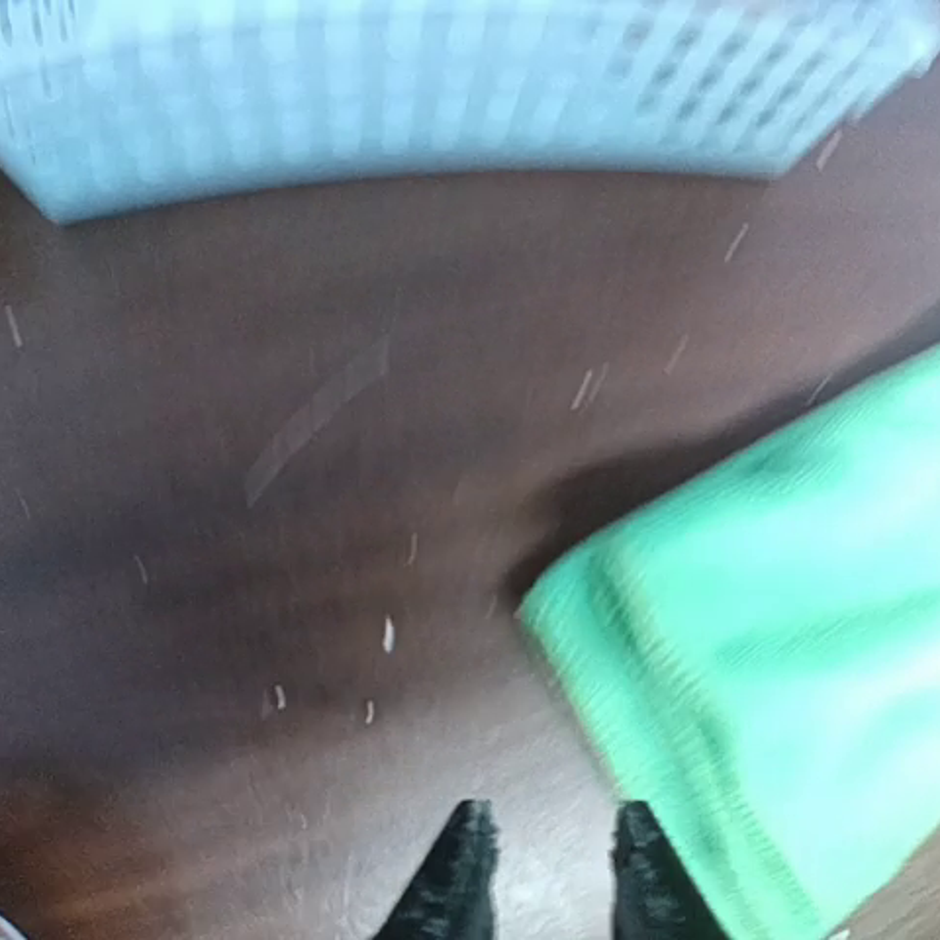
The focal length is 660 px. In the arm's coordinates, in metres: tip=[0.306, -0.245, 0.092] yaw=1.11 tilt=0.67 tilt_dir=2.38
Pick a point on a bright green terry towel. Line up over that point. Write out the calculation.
Bright green terry towel: at (799, 655)
Going straight down, the gripper lands at: (484, 744)
Gap right in the picture: about 0.089 m
Gap up in the picture: about 0.023 m
Picture right, in the arm's axes = (cos(yaw), sin(yaw)) = (cos(1.11), sin(1.11)) = (0.445, 0.896)
Picture up, in the arm's axes = (-sin(yaw), cos(yaw)) = (-0.896, 0.445)
Move = gap right * picture right + gap up * picture up = 0.089 * (0.445, 0.896) + 0.023 * (-0.896, 0.445) = (0.019, 0.090) m
New position = tip + move = (0.306, -0.245) + (0.019, 0.090) = (0.325, -0.155) m
Distance to move = sqrt(0.019^2 + 0.090^2) = 0.092 m
Lined up before moving (within 0.02 m)? 0.092 >= 0.02, so no
